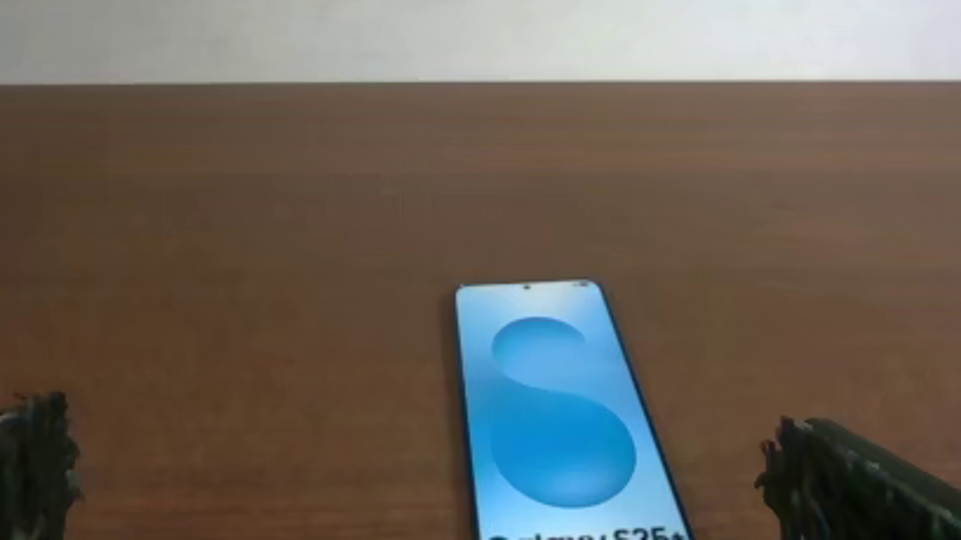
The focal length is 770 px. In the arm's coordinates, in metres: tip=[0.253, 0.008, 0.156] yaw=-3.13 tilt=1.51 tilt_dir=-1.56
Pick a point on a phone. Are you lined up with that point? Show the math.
Phone: at (583, 529)
Where the gripper would land if it went straight down: below the picture
Error right in the picture ≈ 0.049 m
Error up in the picture ≈ 0.107 m
Picture right, in the arm's axes = (cos(yaw), sin(yaw)) = (cos(-3.13), sin(-3.13)) = (-1.000, -0.012)
Picture up, in the arm's axes = (-sin(yaw), cos(yaw)) = (0.012, -1.000)
Move = error right * picture right + error up * picture up = 0.049 * (-1.000, -0.012) + 0.107 * (0.012, -1.000) = (-0.048, -0.108) m
Target = tip + move = (0.253, 0.008) + (-0.048, -0.108) = (0.205, -0.100) m
Length of the move = sqrt((-0.048)^2 + (-0.108)^2) = 0.118 m
Lined up (within 0.02 m)? 0.118 >= 0.02, so no
